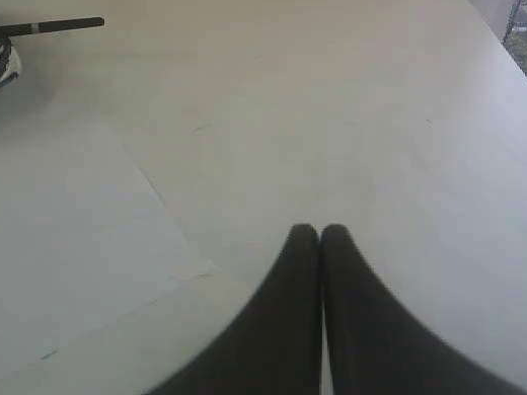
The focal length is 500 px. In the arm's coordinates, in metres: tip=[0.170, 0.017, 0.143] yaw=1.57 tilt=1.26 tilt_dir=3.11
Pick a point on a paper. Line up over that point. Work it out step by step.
Paper: at (86, 247)
Spot straight below the gripper: below the picture
Gap right in the picture ≈ -0.118 m
Gap up in the picture ≈ 0.117 m
Picture right, in the arm's axes = (cos(yaw), sin(yaw)) = (cos(1.57), sin(1.57)) = (0.001, 1.000)
Picture up, in the arm's axes = (-sin(yaw), cos(yaw)) = (-1.000, 0.001)
Move = gap right * picture right + gap up * picture up = -0.118 * (0.001, 1.000) + 0.117 * (-1.000, 0.001) = (-0.117, -0.118) m
Goal = tip + move = (0.170, 0.017) + (-0.117, -0.118) = (0.053, -0.101) m
Length of the move = sqrt((-0.117)^2 + (-0.118)^2) = 0.166 m
Already lined up (within 0.02 m)? 0.166 >= 0.02, so no
